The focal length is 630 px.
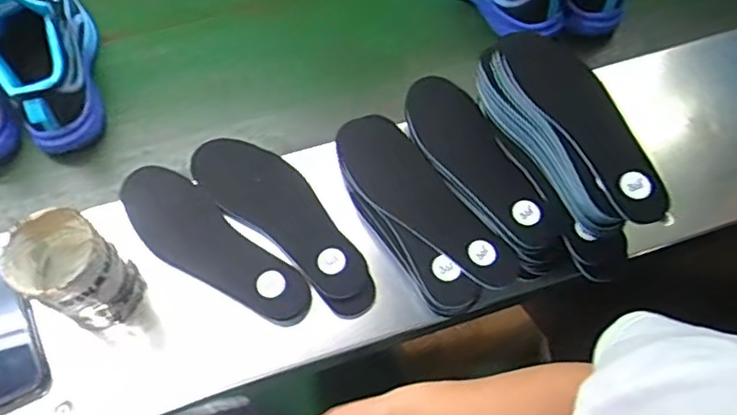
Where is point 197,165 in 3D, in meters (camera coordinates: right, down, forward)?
(-0.191, -0.047, 0.705)

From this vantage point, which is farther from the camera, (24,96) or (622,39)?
(622,39)

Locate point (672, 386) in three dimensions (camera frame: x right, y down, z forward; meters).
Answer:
(0.131, 0.077, 0.270)

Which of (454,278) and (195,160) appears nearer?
(454,278)

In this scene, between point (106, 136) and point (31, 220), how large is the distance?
0.235 meters

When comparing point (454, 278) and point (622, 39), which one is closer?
point (454, 278)

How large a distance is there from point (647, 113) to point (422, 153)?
381mm

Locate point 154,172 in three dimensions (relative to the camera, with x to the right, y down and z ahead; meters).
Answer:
(-0.237, -0.039, 0.695)

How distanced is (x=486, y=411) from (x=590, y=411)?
0.194 m

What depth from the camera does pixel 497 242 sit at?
645 mm

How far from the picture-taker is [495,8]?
0.780 metres

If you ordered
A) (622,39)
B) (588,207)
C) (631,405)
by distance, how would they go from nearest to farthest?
(631,405) → (588,207) → (622,39)

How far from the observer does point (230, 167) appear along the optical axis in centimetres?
69.9

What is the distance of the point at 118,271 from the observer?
24.00 inches

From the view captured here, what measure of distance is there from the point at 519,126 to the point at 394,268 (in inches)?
7.73

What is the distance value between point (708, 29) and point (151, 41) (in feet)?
2.874

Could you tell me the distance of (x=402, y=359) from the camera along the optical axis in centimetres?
110.5

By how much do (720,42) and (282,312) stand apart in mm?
672

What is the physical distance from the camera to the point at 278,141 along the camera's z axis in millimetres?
756

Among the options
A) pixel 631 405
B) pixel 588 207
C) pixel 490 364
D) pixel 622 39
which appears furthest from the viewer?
pixel 490 364

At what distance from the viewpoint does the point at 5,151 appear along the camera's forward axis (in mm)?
727

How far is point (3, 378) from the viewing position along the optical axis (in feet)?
1.972

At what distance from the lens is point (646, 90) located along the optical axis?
915mm
